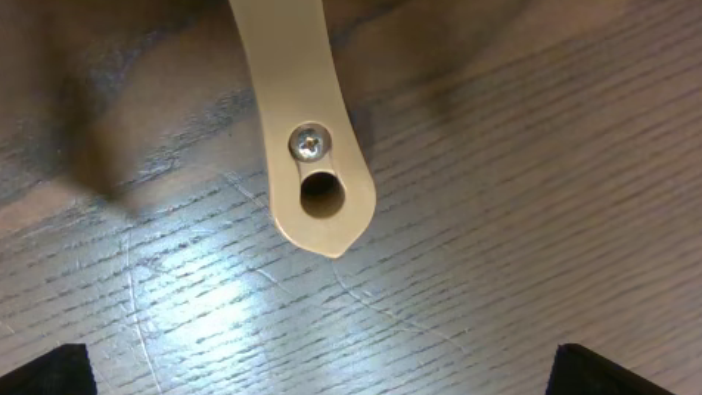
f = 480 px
**Where along the depth axis is point <345, 378>, counting from the camera, in m?**
0.152 meters

**How far from the camera would you say point <581, 40> is, in m?**
0.124 meters

**Estimate how far from the lens point <667, 142> is. Answer in m.**
0.141 meters

**Please report the distance between the lens and point <137, 369>. Answer in m.**
0.136 meters

**Depth to point <698, 81>, please. Answer in m.**
0.135 meters

**What's the depth to point <564, 143>, in m?**
0.134 meters

**i need the depth for point <631, 133>
Answer in m.**
0.137 meters

